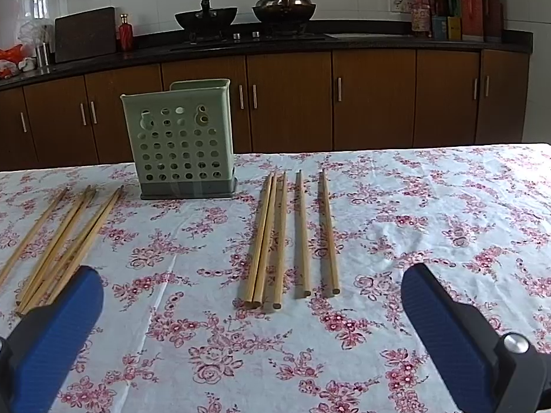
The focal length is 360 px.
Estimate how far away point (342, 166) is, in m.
0.546
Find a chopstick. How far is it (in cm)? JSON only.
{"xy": [27, 238], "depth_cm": 38.2}
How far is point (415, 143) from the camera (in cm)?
167.9
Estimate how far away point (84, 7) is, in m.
1.930
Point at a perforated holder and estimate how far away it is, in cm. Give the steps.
Location: (178, 129)
Edges: (130, 143), (231, 137)
Size in the image = √((231 − 130)² + (143 − 137)²) = 101 px
Real size ≈ 13.1 cm
Depth = focal length × real size / size in the image = 360 × 13.1 / 101 = 46.7 cm
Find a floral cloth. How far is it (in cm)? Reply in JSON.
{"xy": [194, 402], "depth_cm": 19.4}
